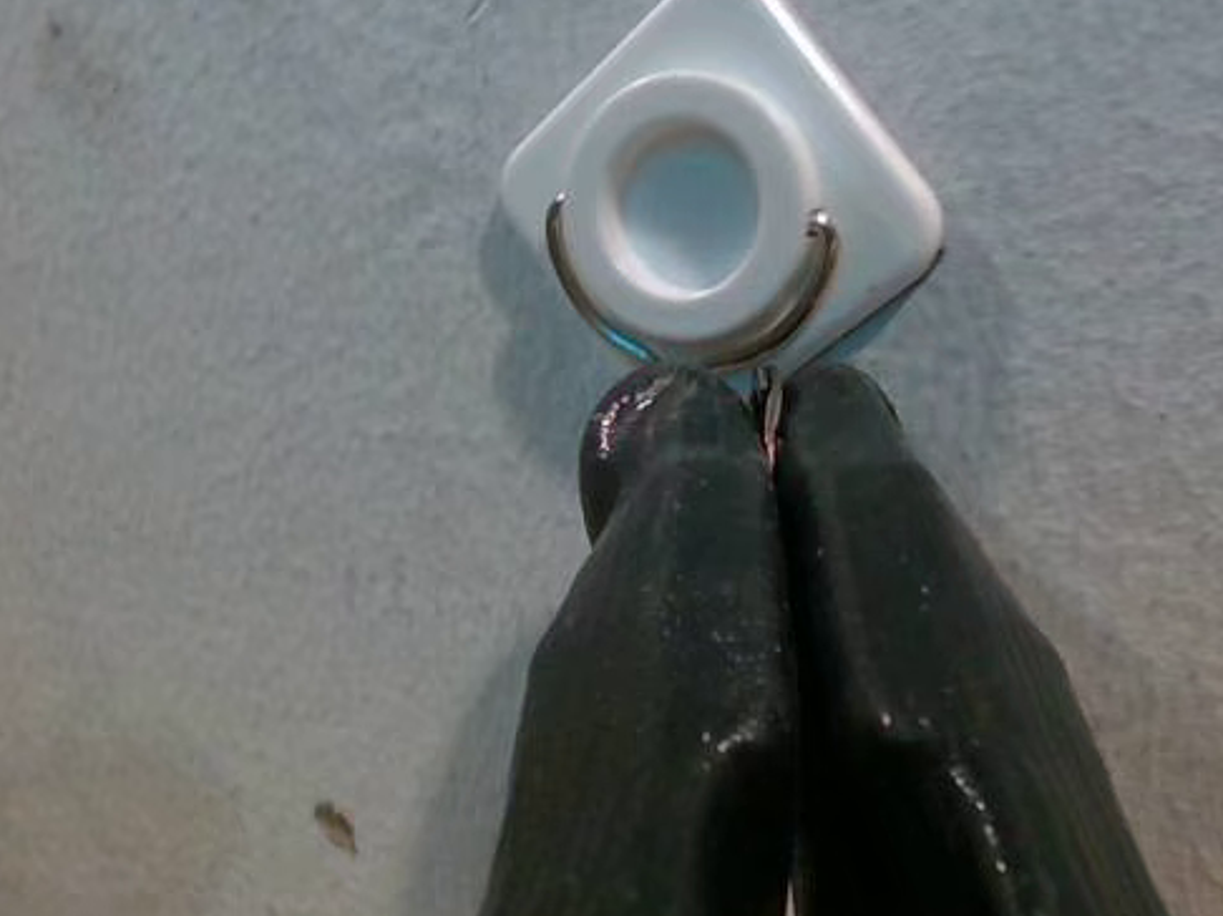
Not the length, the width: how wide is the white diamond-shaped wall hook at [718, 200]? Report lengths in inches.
about 1.6 in

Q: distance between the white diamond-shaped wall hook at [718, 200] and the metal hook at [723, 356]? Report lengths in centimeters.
about 1.8 cm

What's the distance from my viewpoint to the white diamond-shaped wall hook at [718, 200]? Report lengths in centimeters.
about 11.7 cm

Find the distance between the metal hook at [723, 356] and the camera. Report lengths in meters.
about 0.115 m

